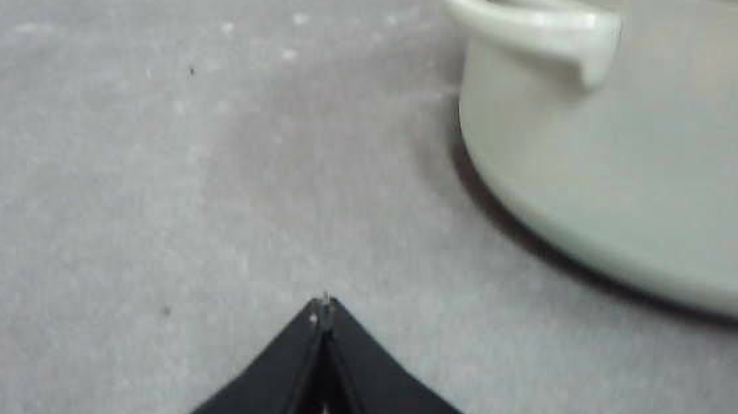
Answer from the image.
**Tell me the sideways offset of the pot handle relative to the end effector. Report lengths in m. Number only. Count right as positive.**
+0.07

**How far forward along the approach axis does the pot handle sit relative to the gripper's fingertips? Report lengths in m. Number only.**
0.10

